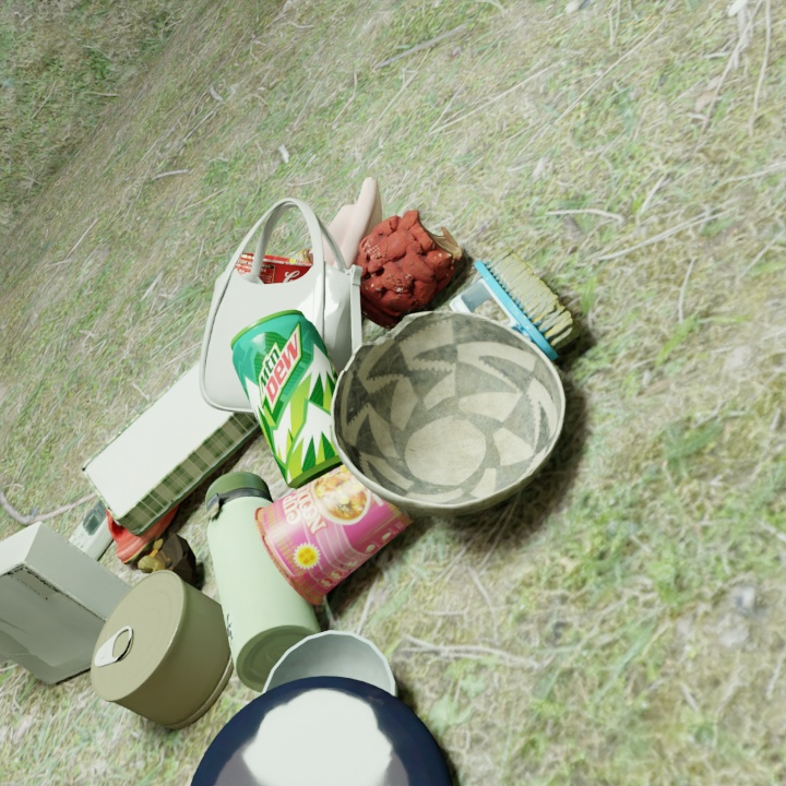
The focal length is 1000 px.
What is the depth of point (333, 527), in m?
0.79
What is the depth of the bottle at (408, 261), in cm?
101.0
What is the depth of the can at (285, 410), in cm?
88.8
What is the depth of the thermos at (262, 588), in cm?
89.5
